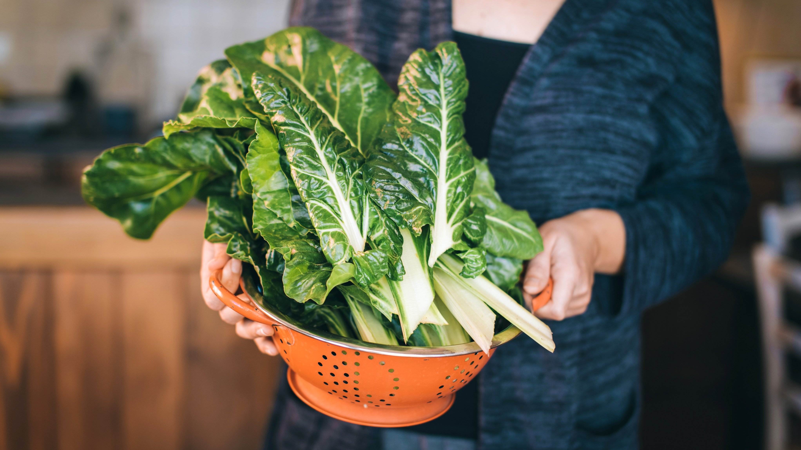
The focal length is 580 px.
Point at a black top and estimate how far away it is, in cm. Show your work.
Location: (477, 134)
Opposite edges: (455, 435), (490, 41)
Size in the image = sqrt((490 - 455)^2 + (435 - 41)^2) = 396 px
Physical size ≈ 49.5 cm
Depth = focal length * physical size / size in the image = 580 * 49.5 / 396 = 72.5 cm
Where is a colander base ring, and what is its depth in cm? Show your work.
Location: (368, 411)
Opposite edges: (295, 394), (444, 413)
Size in the image = sqrt((444 - 295)^2 + (413 - 394)^2) = 150 px
Physical size ≈ 13.9 cm
Depth = focal length * physical size / size in the image = 580 * 13.9 / 150 = 53.7 cm
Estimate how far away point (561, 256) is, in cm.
57.9
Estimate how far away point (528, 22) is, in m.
0.739
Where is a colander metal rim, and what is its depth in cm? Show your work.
Location: (369, 347)
Opposite edges: (244, 289), (511, 339)
Size in the image = sqrt((511 - 244)^2 + (339 - 289)^2) = 272 px
Physical size ≈ 21.8 cm
Depth = focal length * physical size / size in the image = 580 * 21.8 / 272 = 46.5 cm
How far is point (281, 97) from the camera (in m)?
0.482
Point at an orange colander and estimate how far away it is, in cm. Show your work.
Location: (368, 366)
Opposite edges: (211, 289), (464, 385)
Size in the image = sqrt((464 - 211)^2 + (385 - 289)^2) = 271 px
Physical size ≈ 22.7 cm
Depth = focal length * physical size / size in the image = 580 * 22.7 / 271 = 48.6 cm
